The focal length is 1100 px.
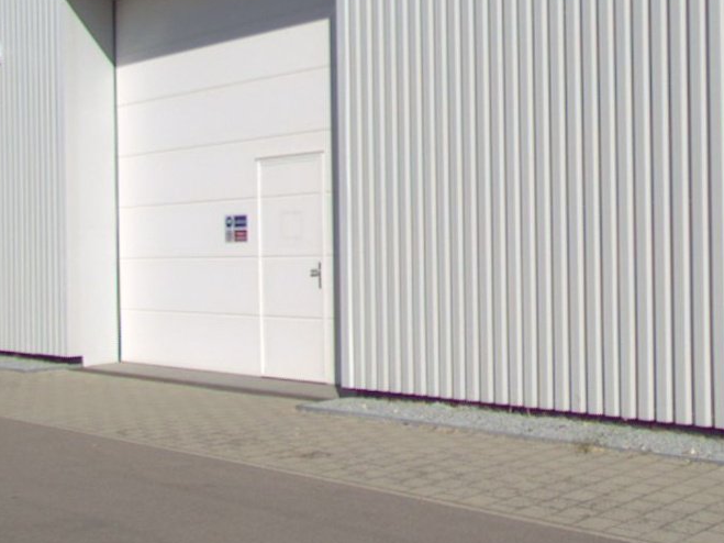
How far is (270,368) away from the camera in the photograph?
1167cm

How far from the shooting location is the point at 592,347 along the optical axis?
25.3ft

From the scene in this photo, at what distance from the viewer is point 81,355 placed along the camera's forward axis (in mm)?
13619

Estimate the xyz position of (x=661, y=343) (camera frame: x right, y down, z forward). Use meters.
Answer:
(2.04, 0.48, 7.29)

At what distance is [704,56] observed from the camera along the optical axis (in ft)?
22.9

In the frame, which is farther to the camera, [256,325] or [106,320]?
[106,320]

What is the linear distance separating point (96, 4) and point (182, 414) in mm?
6227

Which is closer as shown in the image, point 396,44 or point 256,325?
point 396,44

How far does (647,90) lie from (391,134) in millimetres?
2555

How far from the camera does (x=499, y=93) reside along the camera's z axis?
8320mm

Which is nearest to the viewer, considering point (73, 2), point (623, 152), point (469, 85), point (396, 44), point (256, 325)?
point (623, 152)

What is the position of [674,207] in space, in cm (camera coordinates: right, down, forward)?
(210, -42, 719)

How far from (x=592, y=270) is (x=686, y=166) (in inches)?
40.5

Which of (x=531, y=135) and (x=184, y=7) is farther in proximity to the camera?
(x=184, y=7)

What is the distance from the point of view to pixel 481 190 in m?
8.45

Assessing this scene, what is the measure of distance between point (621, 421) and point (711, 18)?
2796mm

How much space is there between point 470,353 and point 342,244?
1.74 metres

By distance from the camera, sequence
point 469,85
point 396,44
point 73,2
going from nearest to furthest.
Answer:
point 469,85 < point 396,44 < point 73,2

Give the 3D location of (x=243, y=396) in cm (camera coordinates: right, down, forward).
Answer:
(-110, 115, 1063)

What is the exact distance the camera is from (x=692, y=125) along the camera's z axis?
23.2 feet

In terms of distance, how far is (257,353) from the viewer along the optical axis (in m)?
11.8

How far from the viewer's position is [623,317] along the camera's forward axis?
7.53m

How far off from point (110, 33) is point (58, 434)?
21.3 feet
